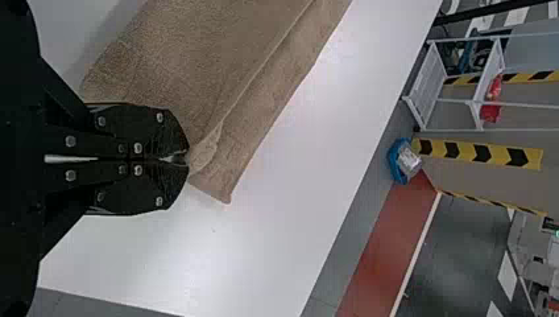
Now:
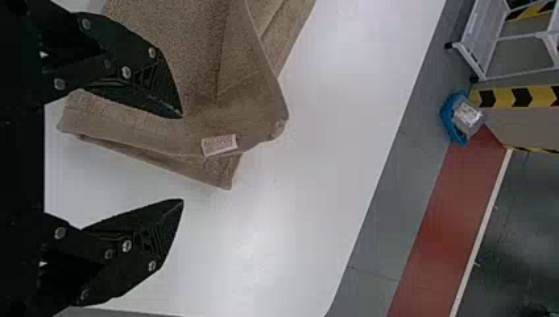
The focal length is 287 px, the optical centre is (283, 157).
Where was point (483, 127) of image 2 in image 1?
[420, 171]
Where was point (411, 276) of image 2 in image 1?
[349, 304]
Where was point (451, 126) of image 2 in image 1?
[395, 167]
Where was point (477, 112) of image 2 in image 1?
[417, 158]
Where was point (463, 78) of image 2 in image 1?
[408, 127]
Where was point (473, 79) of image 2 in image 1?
[416, 129]
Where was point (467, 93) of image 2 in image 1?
[410, 140]
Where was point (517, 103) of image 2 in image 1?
[448, 155]
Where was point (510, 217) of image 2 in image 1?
[436, 253]
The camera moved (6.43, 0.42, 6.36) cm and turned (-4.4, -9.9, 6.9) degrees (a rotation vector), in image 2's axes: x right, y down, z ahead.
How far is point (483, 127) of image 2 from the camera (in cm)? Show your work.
Match in image 1: (420, 171)
Lens distortion: small
Without the rotation = (420, 171) rotated by (4.4, 9.9, -6.9) degrees = (487, 128)
Shift in x = 487 − 483 = 4 px, too small to triangulate
Depth by eye ≈ 216.0 cm
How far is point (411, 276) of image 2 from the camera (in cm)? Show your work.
Match in image 1: (349, 304)
Lens distortion: small
Without the rotation = (349, 304) rotated by (4.4, 9.9, -6.9) degrees = (417, 273)
Shift in x = 417 − 411 = 6 px, too small to triangulate
Depth by eye ≈ 190.5 cm
